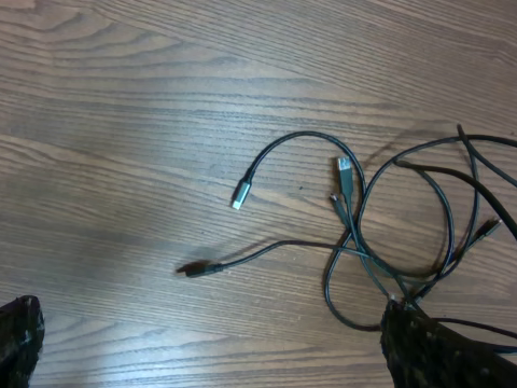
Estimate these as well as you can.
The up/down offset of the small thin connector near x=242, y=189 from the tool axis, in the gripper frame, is 0.078 metres down.
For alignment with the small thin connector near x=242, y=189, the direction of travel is right.
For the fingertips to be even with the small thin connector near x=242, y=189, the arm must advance 0.250 metres.
